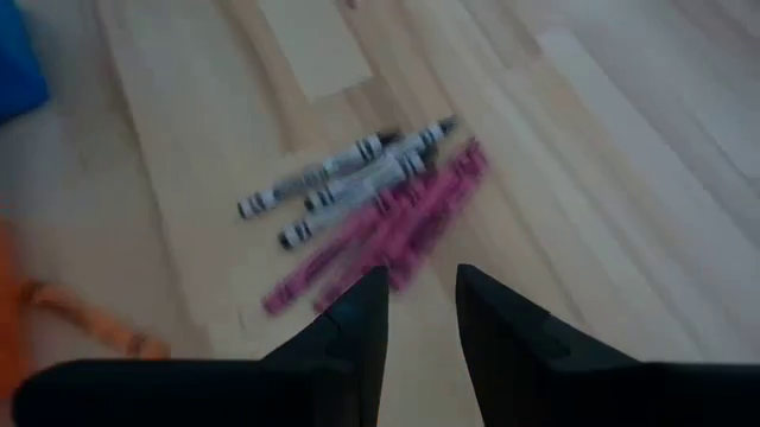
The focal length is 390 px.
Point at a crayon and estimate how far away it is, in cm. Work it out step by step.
Pixel: (341, 165)
Opposite edges: (240, 215), (399, 134)
Apparent span = √((399 − 240)² + (215 − 134)²) = 178 px
Physical span ≈ 9.2 cm
Depth = focal length × physical span ÷ apparent span = 390 × 9.2 ÷ 178 = 20.2 cm
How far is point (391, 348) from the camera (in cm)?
17.2
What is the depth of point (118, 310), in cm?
18.0
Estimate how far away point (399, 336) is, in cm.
17.4
